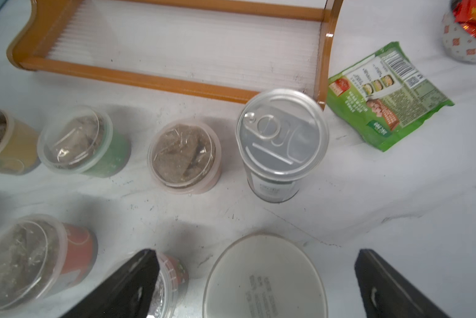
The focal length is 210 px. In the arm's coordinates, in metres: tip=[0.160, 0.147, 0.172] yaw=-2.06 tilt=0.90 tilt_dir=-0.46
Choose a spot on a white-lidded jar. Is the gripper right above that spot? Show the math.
White-lidded jar: at (265, 284)
Where the gripper would land: (262, 255)
Error right in the picture ≈ 0.002 m
Error up in the picture ≈ -0.015 m
Picture right, in the arm's axes = (cos(yaw), sin(yaw)) = (cos(-2.06), sin(-2.06)) = (-0.470, -0.883)
Picture up, in the arm's axes = (-sin(yaw), cos(yaw)) = (0.883, -0.470)
Move = error right × picture right + error up × picture up = 0.002 × (-0.470, -0.883) + (-0.015) × (0.883, -0.470) = (-0.014, 0.005) m
New position = tip + move = (0.160, 0.147) + (-0.014, 0.005) = (0.146, 0.152) m
Distance to move = √((-0.014)² + 0.005²) = 0.015 m
Lined up (within 0.02 m)? 0.015 < 0.02, so yes
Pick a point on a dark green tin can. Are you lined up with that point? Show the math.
Dark green tin can: at (281, 136)
Where the gripper would land: (262, 255)
Error right in the picture ≈ 0.016 m
Error up in the picture ≈ 0.079 m
Picture right, in the arm's axes = (cos(yaw), sin(yaw)) = (cos(-2.06), sin(-2.06)) = (-0.470, -0.883)
Picture up, in the arm's axes = (-sin(yaw), cos(yaw)) = (0.883, -0.470)
Move = error right × picture right + error up × picture up = 0.016 × (-0.470, -0.883) + 0.079 × (0.883, -0.470) = (0.062, -0.051) m
New position = tip + move = (0.160, 0.147) + (0.062, -0.051) = (0.222, 0.096) m
Distance to move = √(0.062² + (-0.051)²) = 0.080 m
Lined up (within 0.02 m)? 0.080 ≥ 0.02, so no
